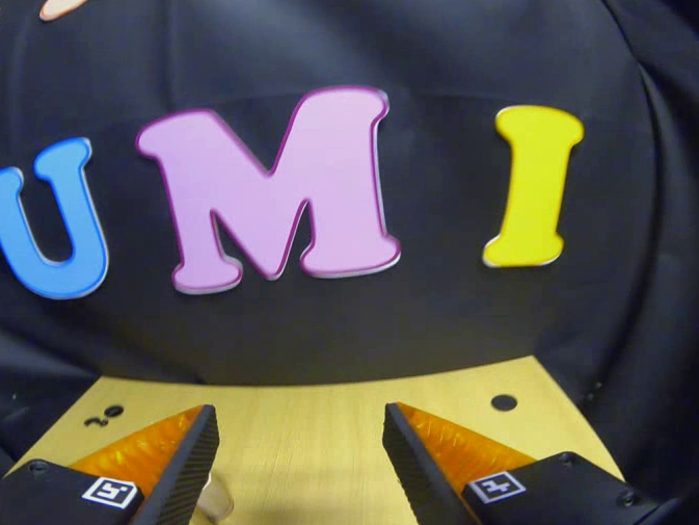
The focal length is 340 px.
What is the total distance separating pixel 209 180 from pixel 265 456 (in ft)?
1.712

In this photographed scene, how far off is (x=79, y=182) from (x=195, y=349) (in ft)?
1.346

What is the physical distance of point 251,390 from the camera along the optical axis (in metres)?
0.642

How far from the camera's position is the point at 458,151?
1.477ft

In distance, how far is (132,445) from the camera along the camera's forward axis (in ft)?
0.271

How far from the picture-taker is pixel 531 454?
41.1 cm

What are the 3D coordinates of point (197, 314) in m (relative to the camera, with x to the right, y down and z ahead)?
(-0.260, 0.103, 0.523)

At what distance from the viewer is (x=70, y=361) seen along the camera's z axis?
557 millimetres

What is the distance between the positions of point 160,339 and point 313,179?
0.445 meters

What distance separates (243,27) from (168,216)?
1.126ft

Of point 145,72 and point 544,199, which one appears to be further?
point 544,199

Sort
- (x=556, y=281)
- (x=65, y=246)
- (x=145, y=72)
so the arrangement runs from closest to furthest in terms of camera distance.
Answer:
(x=145, y=72) < (x=65, y=246) < (x=556, y=281)

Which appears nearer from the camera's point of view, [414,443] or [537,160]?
[414,443]

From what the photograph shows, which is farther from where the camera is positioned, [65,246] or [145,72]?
[65,246]

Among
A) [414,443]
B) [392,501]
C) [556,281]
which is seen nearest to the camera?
[414,443]

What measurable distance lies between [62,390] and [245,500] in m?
0.601

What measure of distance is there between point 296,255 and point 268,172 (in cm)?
14.5

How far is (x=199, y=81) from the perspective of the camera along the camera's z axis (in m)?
0.359

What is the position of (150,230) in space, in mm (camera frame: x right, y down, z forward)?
(-303, -58, 439)

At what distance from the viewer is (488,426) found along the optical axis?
50.1cm

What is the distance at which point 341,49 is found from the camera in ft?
1.226

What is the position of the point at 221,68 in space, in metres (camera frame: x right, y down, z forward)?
(-0.161, -0.307, 0.357)

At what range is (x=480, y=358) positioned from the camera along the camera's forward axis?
642 millimetres
